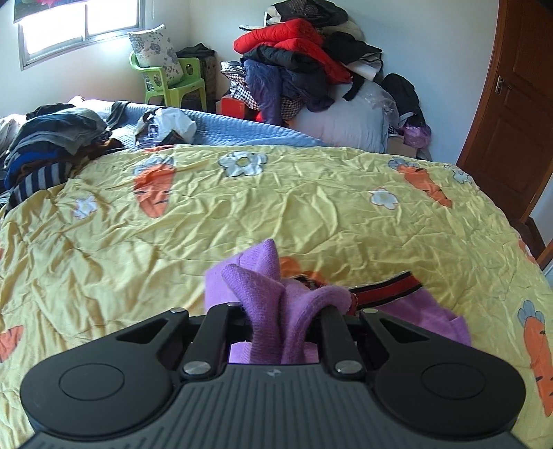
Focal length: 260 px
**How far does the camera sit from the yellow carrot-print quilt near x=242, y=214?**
0.411 m.

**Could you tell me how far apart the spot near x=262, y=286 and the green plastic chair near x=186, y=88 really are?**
2.017 m.

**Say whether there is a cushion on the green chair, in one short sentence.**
Yes, there is a patterned cushion on the green chair.

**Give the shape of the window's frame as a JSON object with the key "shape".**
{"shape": "rectangular"}

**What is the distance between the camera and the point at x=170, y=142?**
0.611 m.

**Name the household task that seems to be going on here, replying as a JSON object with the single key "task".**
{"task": "folding or arranging clothes on a bed"}

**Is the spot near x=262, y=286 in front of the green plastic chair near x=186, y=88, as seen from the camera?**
Yes.

